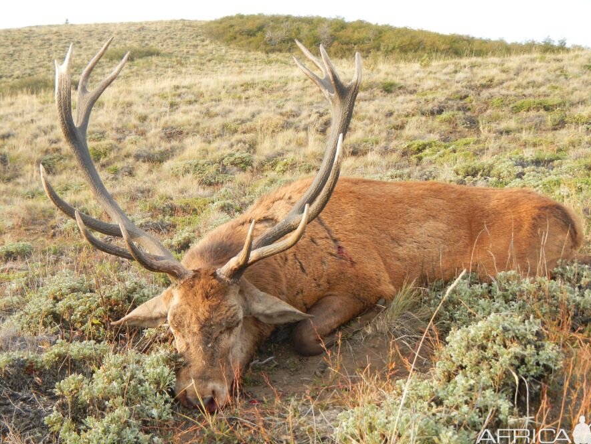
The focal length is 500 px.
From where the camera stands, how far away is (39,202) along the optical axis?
9983mm

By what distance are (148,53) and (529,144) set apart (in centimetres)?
2966

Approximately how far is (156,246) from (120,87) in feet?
67.9

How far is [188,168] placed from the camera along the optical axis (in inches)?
461

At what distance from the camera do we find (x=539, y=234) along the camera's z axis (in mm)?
4807

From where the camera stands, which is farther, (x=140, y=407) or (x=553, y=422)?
(x=140, y=407)

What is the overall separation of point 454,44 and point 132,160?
23.1m

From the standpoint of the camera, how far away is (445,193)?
5.22 meters

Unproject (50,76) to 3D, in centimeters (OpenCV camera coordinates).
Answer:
(-1418, -840, 2848)

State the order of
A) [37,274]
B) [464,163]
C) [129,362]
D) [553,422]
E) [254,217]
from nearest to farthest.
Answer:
[553,422]
[129,362]
[254,217]
[37,274]
[464,163]

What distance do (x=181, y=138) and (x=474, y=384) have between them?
521 inches

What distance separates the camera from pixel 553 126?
1199 cm

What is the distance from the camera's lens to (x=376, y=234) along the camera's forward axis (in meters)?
4.85

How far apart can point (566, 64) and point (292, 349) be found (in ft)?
58.0

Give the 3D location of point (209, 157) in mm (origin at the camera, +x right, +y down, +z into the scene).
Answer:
(-2161, -1636, 12455)

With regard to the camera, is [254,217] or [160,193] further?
[160,193]

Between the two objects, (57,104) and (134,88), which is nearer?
(57,104)

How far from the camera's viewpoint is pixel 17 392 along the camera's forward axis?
3.36 meters

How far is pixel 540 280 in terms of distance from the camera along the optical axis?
4211mm

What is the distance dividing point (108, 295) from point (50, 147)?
11519 millimetres

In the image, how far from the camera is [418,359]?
12.4 feet

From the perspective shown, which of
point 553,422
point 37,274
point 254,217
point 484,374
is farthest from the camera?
point 37,274

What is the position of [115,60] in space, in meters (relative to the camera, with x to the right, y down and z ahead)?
(-12.16, -10.88, 33.29)
